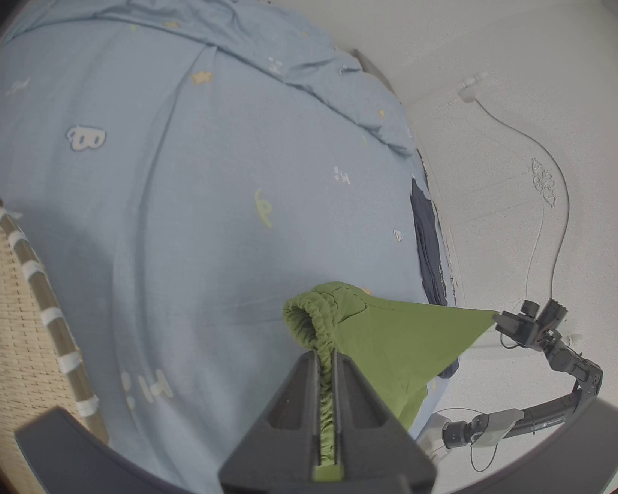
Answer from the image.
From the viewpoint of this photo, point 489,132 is 64 cm away.
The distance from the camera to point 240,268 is 21 cm.
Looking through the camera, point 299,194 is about 29 cm away.
